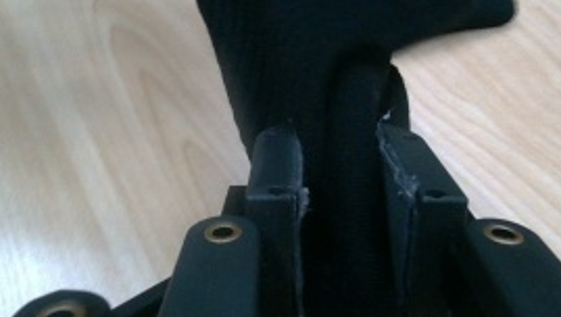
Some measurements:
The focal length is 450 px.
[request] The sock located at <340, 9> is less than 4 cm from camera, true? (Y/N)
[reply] N
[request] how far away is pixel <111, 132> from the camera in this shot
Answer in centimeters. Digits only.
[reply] 20.5
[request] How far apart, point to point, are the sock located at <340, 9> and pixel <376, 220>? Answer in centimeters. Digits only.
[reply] 4.4
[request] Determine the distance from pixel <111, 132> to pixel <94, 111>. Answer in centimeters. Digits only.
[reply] 1.6
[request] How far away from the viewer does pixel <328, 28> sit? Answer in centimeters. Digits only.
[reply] 9.4
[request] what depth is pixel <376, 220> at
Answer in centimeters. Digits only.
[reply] 8.6
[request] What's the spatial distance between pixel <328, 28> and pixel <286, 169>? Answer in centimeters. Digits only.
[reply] 3.3
